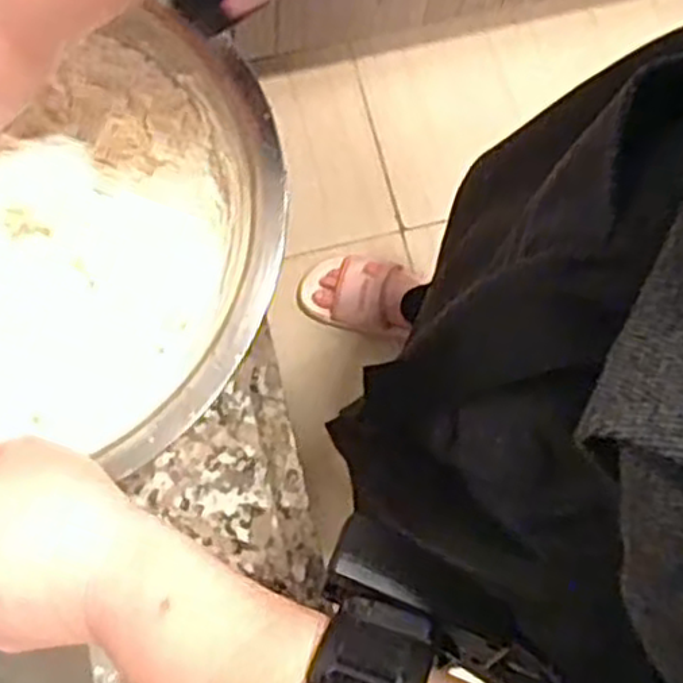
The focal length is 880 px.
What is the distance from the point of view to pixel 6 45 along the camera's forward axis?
0.339 metres

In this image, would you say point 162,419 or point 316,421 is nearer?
point 162,419

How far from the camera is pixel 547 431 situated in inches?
12.88

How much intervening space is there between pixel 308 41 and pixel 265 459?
108.0 cm

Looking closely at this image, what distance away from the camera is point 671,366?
0.211m

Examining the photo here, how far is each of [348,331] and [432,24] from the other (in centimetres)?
53.2

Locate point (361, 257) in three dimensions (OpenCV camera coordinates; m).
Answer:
(0.028, -0.129, 1.311)

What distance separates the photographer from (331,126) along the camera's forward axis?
137.8cm

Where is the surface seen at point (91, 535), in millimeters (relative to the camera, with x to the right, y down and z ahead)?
(-88, 67, 312)

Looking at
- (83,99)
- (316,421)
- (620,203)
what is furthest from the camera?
(316,421)

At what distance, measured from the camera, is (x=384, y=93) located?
139.4 cm

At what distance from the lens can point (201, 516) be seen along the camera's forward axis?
1.484 ft

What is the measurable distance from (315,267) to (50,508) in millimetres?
1006

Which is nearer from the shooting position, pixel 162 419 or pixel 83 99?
pixel 162 419

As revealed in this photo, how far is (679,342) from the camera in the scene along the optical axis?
21.4cm

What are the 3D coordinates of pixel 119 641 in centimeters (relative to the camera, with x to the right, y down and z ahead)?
(-7.5, 9.9, 30.2)

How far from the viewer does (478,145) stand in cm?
137.6

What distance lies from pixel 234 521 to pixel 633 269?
0.238 meters

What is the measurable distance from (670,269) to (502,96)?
125.7cm

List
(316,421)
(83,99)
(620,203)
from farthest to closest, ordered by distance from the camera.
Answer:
(316,421)
(83,99)
(620,203)

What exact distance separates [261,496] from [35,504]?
15.3 cm

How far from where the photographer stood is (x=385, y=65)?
1.404 metres
